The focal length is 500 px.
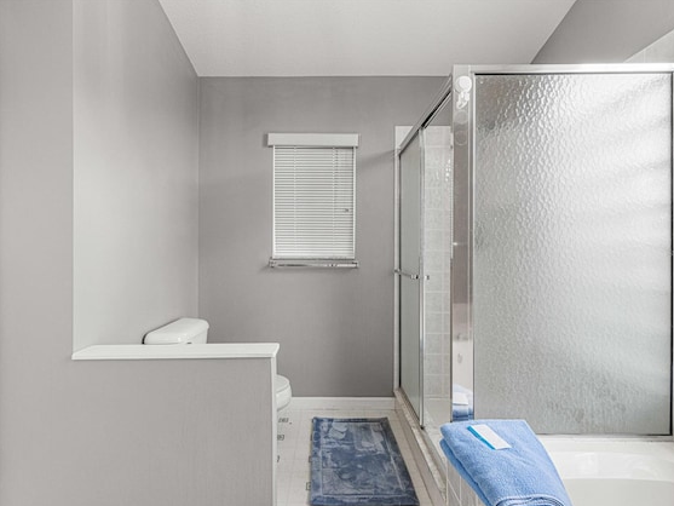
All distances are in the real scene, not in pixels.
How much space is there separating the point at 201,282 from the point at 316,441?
1.38 m

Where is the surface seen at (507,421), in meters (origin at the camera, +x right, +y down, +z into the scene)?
(0.48, 0.47, 1.42)

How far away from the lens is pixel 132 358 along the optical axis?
1.69 metres

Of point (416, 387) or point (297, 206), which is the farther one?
point (297, 206)

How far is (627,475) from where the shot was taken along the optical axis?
1.68 meters

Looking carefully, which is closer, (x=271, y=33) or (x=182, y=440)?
(x=182, y=440)

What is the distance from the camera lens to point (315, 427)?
3224 mm

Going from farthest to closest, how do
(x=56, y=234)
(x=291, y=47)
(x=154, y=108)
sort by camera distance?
(x=291, y=47) → (x=154, y=108) → (x=56, y=234)

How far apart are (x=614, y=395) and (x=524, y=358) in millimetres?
351

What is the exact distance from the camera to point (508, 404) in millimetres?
1840

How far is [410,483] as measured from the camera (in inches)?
97.2

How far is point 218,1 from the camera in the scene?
8.36 feet

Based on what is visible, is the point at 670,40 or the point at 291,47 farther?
the point at 291,47

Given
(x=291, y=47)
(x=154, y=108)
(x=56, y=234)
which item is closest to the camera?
(x=56, y=234)

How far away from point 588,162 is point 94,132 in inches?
71.6

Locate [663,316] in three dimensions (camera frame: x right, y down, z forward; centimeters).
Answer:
(117, 23, 184)

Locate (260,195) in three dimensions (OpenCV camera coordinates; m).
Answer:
(-0.55, -0.41, 3.60)

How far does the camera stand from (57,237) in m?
1.70

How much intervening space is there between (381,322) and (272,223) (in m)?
1.06

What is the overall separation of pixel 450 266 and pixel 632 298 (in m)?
0.65

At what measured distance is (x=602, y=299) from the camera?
6.03 feet

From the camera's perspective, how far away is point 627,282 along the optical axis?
6.05 feet

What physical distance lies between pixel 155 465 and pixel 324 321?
1987 millimetres
